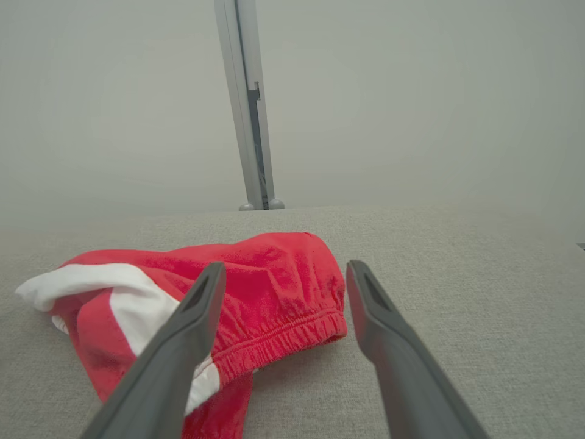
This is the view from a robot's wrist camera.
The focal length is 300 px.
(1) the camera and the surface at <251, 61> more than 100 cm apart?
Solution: no
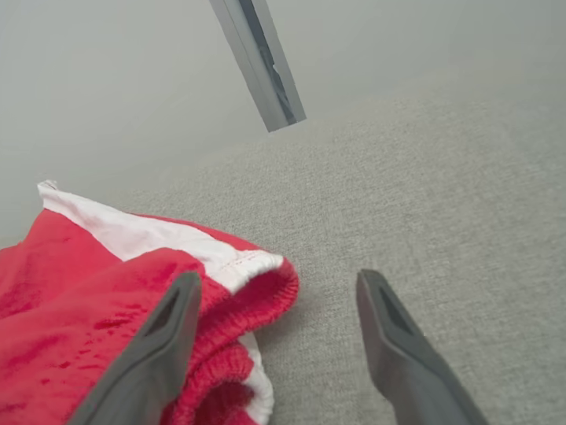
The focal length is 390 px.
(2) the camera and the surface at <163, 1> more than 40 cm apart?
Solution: yes
